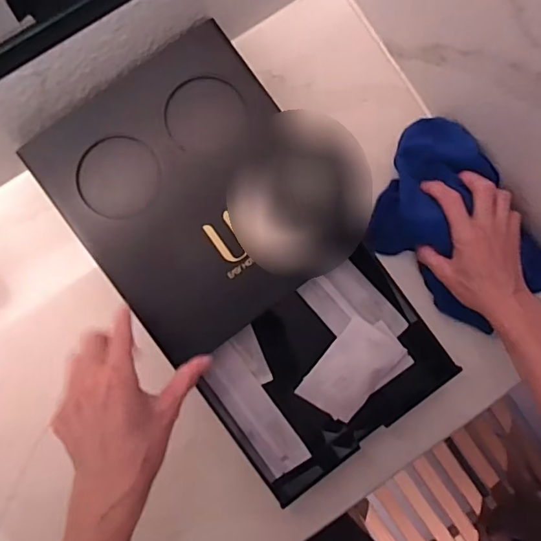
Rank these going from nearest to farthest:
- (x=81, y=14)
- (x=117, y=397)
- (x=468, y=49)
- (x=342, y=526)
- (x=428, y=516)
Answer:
(x=81, y=14)
(x=117, y=397)
(x=468, y=49)
(x=342, y=526)
(x=428, y=516)

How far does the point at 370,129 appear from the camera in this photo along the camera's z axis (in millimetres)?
546

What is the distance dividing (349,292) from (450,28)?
0.267 meters

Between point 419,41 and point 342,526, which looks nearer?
point 419,41

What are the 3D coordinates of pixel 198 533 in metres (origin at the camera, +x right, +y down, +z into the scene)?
(-0.079, 0.288, 0.524)

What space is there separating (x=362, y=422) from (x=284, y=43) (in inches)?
17.36

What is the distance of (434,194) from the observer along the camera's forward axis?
48.7 centimetres

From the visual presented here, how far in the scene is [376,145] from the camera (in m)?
0.546

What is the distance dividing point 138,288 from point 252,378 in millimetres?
149

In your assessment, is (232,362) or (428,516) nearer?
(232,362)

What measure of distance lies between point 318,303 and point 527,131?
25.3cm

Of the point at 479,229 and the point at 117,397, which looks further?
the point at 479,229

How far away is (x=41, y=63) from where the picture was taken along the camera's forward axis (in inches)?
15.46

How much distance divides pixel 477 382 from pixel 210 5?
1.714 ft

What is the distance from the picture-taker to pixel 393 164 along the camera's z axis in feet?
1.772

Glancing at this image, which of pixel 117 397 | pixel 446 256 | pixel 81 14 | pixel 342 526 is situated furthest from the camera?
pixel 342 526

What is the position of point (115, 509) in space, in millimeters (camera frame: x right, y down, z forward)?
(-105, 161, 323)

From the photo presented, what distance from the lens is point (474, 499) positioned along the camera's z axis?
0.849 metres

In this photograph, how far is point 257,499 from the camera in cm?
53.7

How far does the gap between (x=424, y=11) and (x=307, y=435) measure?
438mm

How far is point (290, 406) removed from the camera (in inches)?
19.94

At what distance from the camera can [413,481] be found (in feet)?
2.815

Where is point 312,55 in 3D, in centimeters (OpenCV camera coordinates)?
(4.9, -24.8, 55.4)
